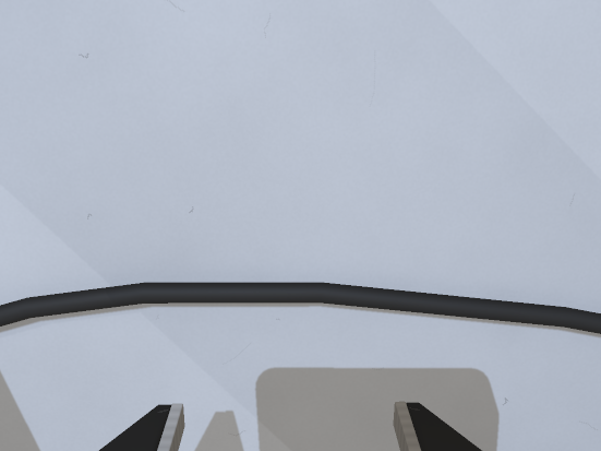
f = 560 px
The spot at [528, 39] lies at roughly 127 mm from the camera.
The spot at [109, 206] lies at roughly 137 mm from the camera.
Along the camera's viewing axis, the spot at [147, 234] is 139 mm out.
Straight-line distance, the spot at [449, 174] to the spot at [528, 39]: 35 mm.
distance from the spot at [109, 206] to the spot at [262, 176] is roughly 38 mm
